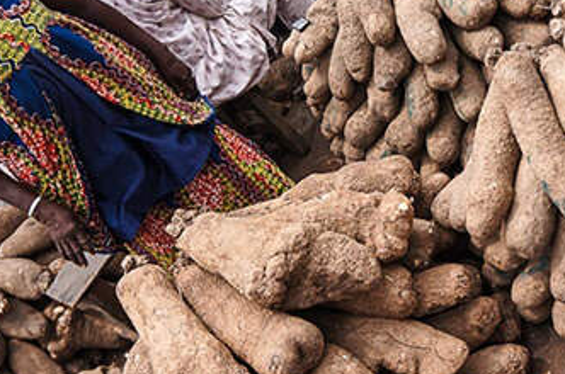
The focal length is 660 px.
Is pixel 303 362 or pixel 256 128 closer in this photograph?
pixel 303 362

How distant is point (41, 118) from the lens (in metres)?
2.99

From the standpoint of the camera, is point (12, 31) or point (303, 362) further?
point (12, 31)

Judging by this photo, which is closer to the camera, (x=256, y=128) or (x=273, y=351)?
(x=273, y=351)

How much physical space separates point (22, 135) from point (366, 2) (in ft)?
5.44

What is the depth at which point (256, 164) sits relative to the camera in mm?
3598

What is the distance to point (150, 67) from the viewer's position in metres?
3.39

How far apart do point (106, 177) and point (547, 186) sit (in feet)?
6.88

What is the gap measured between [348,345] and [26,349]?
2.77 m

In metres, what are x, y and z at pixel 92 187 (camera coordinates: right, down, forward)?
(-0.94, 0.00, 3.38)

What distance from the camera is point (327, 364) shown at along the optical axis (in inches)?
89.6

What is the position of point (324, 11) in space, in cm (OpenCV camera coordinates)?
(22, -93, 343)

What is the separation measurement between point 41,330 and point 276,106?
7.32ft

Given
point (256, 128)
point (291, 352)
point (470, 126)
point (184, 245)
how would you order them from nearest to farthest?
1. point (291, 352)
2. point (184, 245)
3. point (470, 126)
4. point (256, 128)

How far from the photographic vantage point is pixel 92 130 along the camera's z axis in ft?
10.4

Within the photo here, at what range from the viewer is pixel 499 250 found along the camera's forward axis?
2475 millimetres

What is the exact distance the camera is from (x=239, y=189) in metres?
3.58

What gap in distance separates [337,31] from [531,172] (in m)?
1.42

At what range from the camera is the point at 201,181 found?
3.42m

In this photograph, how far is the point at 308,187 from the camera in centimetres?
284

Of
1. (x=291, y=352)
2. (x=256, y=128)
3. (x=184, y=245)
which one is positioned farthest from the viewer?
(x=256, y=128)

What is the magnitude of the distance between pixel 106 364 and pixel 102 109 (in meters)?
2.10

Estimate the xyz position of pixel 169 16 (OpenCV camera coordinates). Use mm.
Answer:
(-733, -1118, 4327)
